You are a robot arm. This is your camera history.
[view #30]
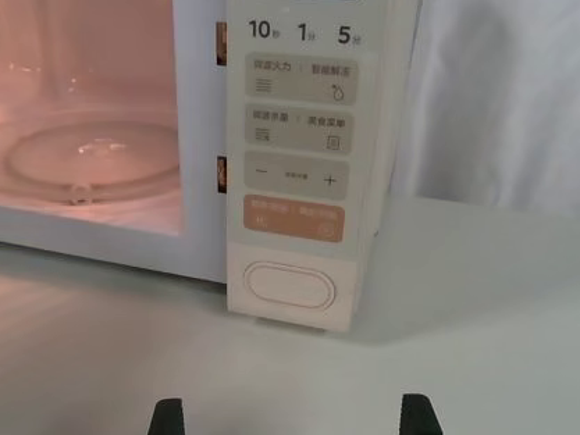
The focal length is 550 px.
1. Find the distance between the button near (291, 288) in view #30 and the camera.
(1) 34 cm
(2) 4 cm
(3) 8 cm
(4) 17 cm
1
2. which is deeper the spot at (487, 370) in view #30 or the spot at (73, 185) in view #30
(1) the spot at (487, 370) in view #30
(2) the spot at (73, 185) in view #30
2
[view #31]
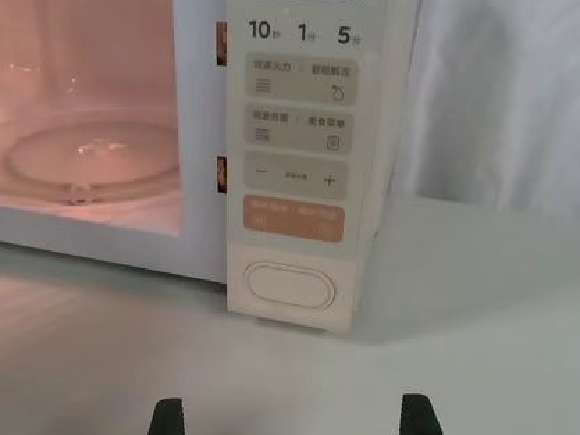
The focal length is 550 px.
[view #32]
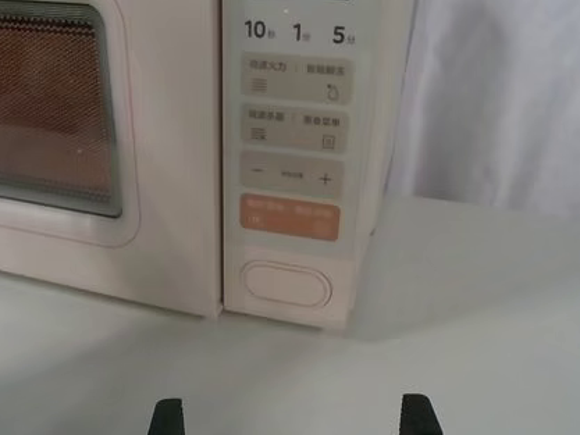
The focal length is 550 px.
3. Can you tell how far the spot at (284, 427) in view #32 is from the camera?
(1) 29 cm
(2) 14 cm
1
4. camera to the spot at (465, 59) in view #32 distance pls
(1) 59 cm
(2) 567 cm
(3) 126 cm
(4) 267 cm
1
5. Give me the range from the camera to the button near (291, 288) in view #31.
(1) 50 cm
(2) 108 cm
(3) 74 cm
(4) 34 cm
4
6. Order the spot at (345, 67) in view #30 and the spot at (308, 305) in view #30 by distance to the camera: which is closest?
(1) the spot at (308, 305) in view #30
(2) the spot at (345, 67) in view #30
2
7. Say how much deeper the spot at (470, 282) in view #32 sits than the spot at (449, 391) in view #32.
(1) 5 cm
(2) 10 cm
2
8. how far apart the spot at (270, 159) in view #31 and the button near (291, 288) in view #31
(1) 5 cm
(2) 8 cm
2
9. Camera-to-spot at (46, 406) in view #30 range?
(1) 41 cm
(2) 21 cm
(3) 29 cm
3
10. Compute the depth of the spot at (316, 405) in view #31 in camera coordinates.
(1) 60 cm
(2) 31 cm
2
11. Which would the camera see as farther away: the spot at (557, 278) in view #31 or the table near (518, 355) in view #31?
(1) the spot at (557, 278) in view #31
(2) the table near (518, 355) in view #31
1
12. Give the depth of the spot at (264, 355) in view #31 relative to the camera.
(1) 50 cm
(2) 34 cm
2
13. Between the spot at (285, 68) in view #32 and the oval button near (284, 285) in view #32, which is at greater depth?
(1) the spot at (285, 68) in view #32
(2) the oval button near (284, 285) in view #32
2
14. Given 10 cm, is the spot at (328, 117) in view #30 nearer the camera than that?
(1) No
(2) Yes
1
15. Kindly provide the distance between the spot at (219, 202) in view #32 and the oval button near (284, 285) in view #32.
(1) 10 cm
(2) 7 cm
2
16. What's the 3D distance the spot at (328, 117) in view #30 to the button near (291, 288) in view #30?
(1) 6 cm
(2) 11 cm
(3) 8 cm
2
